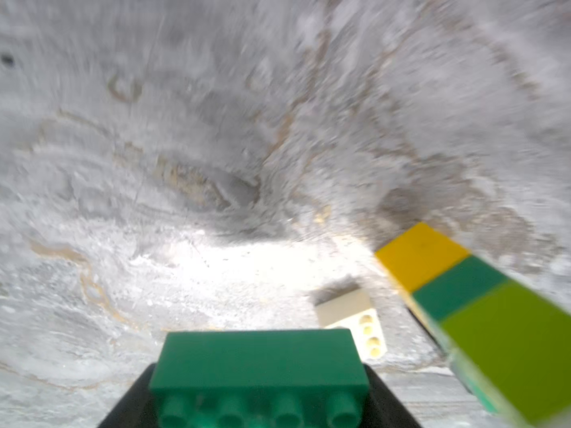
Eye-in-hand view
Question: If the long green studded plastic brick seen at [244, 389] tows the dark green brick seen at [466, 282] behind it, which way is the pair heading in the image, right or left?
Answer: left

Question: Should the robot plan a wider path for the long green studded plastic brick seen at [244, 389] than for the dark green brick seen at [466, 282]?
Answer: yes

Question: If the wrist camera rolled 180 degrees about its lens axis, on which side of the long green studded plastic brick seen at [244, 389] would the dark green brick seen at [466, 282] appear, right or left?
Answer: left

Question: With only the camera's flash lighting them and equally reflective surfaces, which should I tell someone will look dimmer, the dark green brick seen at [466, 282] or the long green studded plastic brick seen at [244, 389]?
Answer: the dark green brick

